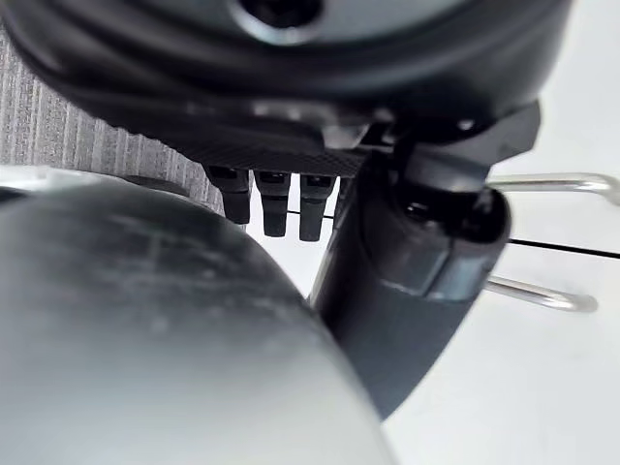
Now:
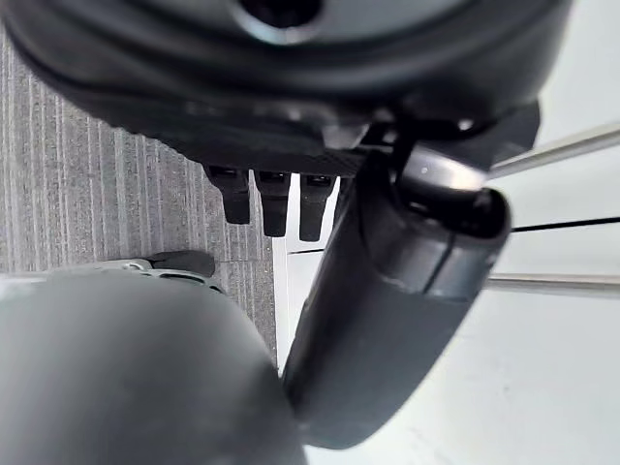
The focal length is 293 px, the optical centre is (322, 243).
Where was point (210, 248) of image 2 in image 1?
[190, 183]
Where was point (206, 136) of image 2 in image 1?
on the gripper
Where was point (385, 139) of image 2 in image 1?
on the gripper
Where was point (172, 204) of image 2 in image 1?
hidden
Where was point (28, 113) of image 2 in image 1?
out of view
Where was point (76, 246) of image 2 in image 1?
[44, 147]
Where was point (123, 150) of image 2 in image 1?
hidden
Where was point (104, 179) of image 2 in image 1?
hidden
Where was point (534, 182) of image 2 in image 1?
hidden
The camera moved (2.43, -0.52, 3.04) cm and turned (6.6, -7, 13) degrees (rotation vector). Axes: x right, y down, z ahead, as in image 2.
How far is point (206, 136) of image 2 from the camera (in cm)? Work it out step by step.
Same point in image 1: it moves with the camera, so can't triangulate
Depth ≈ 6.2 cm
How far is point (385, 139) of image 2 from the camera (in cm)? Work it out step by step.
Same point in image 1: it moves with the camera, so can't triangulate
Depth ≈ 5.8 cm
